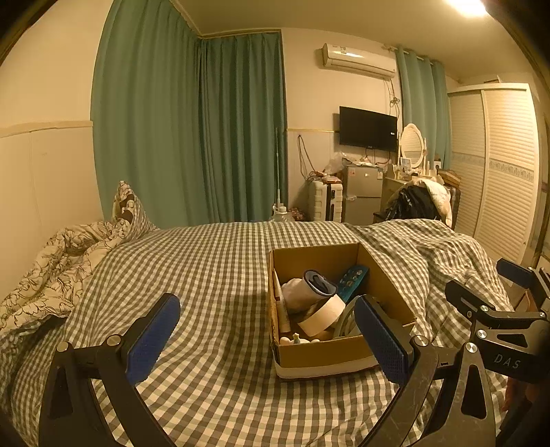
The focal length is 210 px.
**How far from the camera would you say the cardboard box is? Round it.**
About 0.22 meters from the camera.

